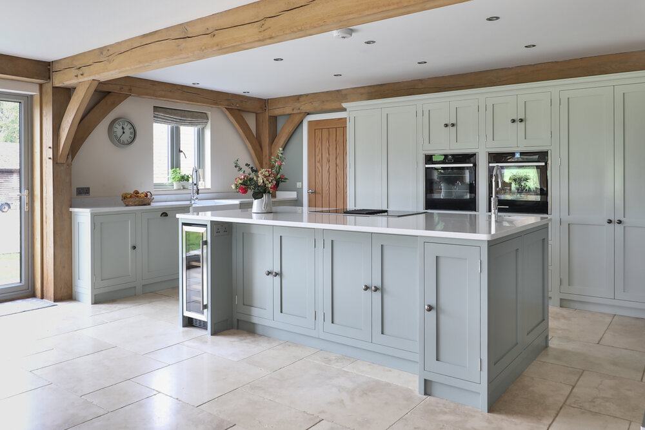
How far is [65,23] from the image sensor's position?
3660 millimetres

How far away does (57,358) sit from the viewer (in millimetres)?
3322

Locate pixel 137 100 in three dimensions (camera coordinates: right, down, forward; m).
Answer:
(-2.23, -1.38, 5.83)

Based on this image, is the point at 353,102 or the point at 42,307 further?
the point at 353,102

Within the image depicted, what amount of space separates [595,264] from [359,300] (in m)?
2.59

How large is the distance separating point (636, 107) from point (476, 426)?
3321mm

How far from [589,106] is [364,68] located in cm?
221

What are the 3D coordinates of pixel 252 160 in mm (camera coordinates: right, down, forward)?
(-1071, -829, 7398)

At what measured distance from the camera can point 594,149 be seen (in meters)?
4.40

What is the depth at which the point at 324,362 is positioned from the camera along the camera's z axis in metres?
3.21

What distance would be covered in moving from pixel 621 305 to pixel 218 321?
11.6 feet

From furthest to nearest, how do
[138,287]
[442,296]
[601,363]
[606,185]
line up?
[138,287]
[606,185]
[601,363]
[442,296]

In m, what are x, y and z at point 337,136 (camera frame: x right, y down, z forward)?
(0.20, -1.10, 6.74)

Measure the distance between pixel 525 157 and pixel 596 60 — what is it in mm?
1128

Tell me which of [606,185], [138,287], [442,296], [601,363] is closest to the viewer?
[442,296]

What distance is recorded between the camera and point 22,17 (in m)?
3.50

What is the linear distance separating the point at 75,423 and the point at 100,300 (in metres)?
2.79

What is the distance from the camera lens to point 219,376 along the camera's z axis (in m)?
2.97

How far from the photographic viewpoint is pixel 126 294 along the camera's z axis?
5.19 m

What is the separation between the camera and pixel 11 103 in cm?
495

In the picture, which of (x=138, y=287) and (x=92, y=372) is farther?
(x=138, y=287)

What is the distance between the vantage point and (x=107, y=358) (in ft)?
10.8

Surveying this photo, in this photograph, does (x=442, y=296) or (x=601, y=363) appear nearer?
(x=442, y=296)
